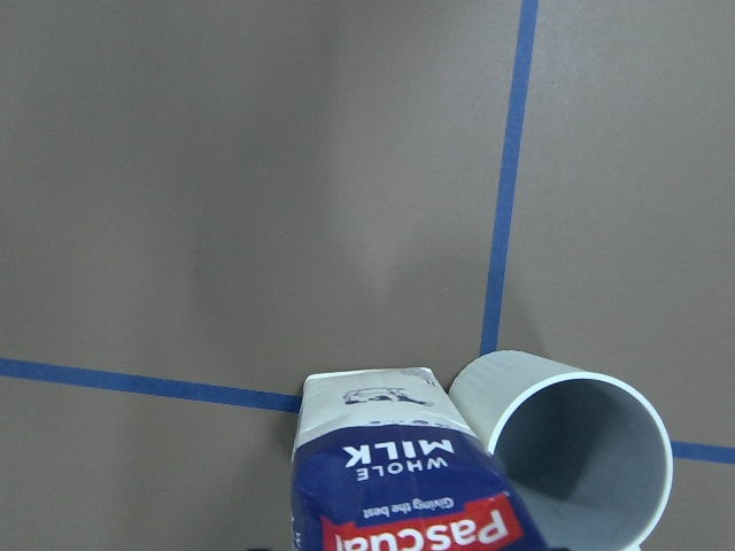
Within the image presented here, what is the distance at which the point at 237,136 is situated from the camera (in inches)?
12.25

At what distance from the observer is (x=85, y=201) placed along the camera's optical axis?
30.5 centimetres

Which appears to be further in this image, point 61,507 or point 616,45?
point 616,45

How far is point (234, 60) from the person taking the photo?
1.020 feet

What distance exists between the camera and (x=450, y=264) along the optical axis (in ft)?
1.052

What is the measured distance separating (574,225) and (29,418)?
33.9 centimetres

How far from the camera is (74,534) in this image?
0.304m

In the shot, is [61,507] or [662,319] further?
[662,319]

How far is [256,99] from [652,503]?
0.947ft

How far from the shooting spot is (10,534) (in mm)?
302

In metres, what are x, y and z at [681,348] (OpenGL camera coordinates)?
(0.195, -0.043, -0.332)

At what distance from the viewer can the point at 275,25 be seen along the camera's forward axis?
31.3cm

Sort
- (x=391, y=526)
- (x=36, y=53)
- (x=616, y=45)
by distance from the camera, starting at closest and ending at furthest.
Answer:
1. (x=391, y=526)
2. (x=36, y=53)
3. (x=616, y=45)

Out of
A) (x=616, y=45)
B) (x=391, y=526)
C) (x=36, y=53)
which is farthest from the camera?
(x=616, y=45)

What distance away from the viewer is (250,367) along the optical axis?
312 mm

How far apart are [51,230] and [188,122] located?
0.327 feet

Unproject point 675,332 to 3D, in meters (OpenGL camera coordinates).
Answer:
(0.191, -0.033, -0.331)

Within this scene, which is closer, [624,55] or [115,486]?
[115,486]

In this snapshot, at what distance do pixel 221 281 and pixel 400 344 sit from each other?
0.111 m

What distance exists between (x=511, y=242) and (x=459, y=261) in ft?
0.110

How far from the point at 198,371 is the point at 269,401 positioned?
0.045 meters

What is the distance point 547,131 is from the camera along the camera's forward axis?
1.067ft

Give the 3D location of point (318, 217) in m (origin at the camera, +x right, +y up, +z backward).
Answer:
(-0.029, 0.036, -0.315)
